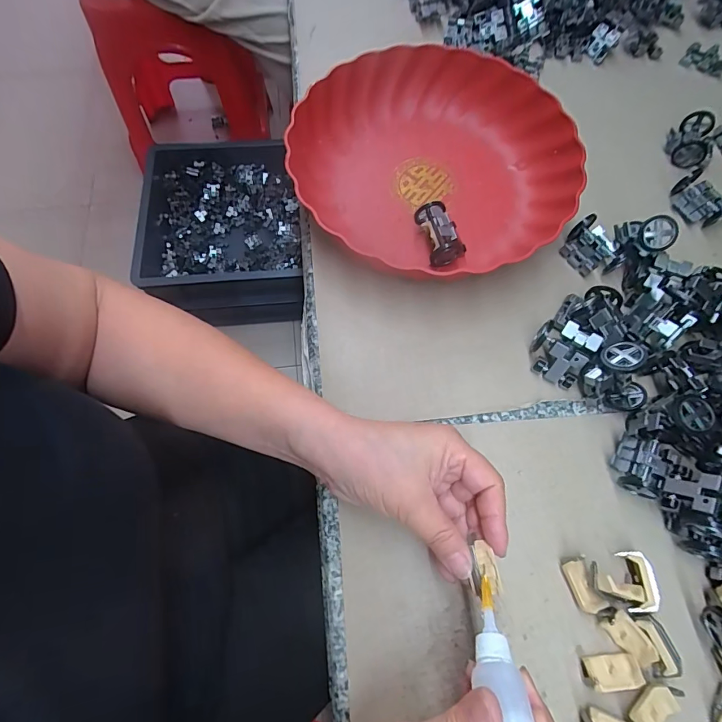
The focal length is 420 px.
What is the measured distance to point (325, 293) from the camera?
35.2 centimetres

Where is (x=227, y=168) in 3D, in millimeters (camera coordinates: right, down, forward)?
(-383, -553, 1191)

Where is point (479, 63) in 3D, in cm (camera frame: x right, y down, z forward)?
(11.4, -28.7, 40.1)

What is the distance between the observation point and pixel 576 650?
264mm

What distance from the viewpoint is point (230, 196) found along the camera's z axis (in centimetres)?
119.0

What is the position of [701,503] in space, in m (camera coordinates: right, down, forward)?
(0.220, 0.092, 0.268)

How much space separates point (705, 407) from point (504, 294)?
16.2 centimetres

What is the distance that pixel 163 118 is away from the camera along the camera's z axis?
5.423 ft

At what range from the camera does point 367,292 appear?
1.127 feet

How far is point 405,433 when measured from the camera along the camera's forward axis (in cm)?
25.1

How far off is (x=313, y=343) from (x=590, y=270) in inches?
9.83

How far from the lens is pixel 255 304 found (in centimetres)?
109.3

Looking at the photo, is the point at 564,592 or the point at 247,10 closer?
the point at 564,592

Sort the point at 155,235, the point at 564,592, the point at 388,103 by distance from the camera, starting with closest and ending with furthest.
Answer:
the point at 564,592 → the point at 388,103 → the point at 155,235

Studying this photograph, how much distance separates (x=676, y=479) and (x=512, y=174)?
0.979 feet

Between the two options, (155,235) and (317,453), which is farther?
(155,235)

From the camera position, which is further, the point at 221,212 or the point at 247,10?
the point at 221,212

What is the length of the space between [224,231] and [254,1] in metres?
0.522

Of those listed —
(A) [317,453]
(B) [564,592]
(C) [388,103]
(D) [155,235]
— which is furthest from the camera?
(D) [155,235]

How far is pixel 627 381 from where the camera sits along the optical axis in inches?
11.97

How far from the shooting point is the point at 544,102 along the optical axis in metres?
0.378

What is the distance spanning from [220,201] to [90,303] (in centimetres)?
102.9

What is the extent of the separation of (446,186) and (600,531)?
31.7 cm
